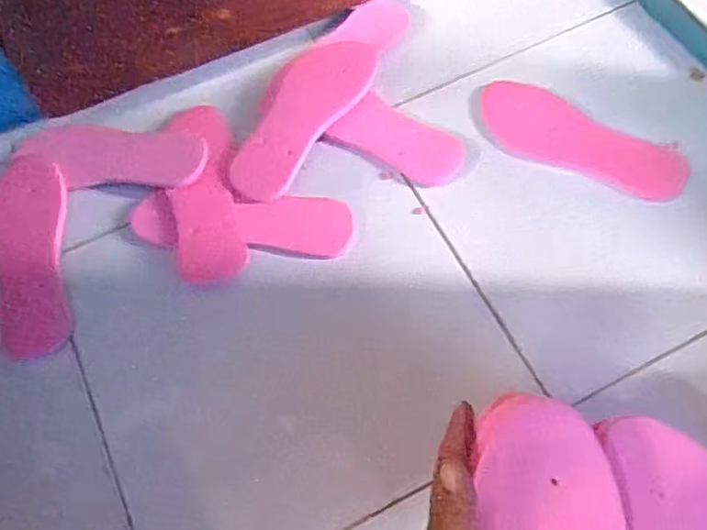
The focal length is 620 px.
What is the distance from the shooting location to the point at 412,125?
0.731m

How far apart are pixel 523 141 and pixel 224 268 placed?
14.72 inches

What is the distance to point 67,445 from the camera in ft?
1.955

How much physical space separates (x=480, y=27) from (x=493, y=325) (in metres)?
0.391

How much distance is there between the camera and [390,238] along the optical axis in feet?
2.249

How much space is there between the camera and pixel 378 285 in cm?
66.7

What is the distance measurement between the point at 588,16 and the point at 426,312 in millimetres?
454

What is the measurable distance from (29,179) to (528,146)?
574 millimetres

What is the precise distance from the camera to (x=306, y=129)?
720 mm

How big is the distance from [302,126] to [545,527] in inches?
19.78

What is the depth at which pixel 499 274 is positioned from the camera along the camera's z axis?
0.651m

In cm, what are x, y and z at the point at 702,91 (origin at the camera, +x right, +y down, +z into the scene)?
(42.4, -21.1, 75.1)

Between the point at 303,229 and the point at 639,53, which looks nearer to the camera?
the point at 303,229

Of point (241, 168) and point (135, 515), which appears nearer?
point (135, 515)

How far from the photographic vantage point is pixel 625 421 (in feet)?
1.415

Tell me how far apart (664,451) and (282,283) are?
1.267 feet

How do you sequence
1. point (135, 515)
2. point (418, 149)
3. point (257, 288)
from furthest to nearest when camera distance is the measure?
point (418, 149)
point (257, 288)
point (135, 515)

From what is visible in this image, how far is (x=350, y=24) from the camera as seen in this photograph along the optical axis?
77.7 cm

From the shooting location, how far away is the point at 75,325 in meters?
0.629

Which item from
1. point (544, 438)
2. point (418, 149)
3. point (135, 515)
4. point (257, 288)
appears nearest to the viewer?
point (544, 438)

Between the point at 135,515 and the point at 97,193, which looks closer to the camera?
the point at 135,515

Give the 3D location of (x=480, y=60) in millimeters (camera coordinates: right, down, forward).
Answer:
(158, -254, 768)

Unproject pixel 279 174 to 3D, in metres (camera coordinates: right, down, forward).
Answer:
(-0.084, -0.103, 0.701)
